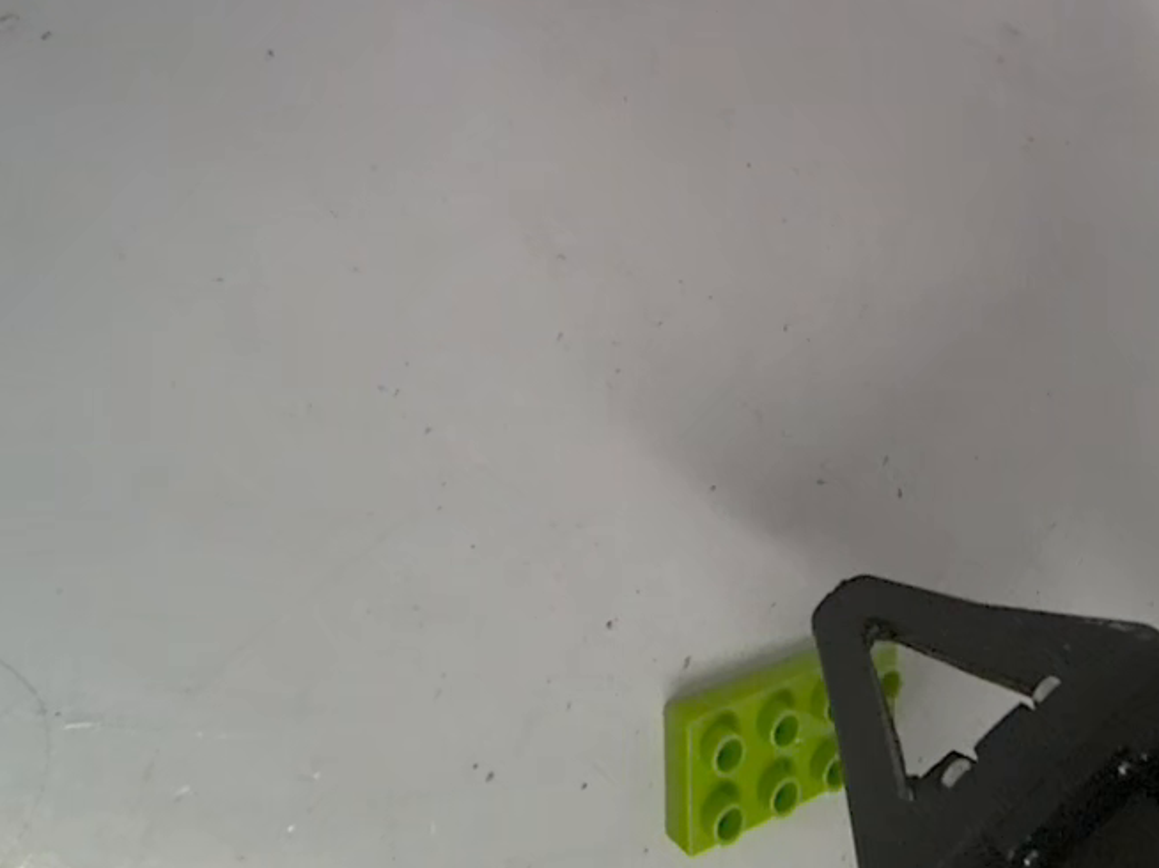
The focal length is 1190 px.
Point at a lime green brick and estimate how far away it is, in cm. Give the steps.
Pixel: (755, 755)
Opposite edges: (720, 682), (768, 821)
Apparent size = sqrt((768 - 720)^2 + (821 - 682)^2) = 147 px
Actual size: about 3.5 cm
Distance = focal length * actual size / apparent size = 1190 * 3.5 / 147 = 28.3 cm
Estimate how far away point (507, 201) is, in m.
0.227
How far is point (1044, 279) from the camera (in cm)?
33.3
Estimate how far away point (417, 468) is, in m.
0.226
